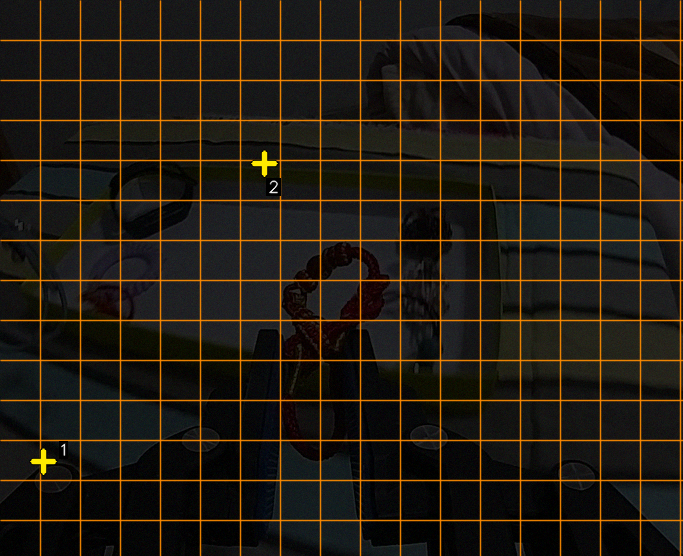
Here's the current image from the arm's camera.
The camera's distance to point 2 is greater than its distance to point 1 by 7.5 inches.
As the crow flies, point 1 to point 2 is 11.4 inches.
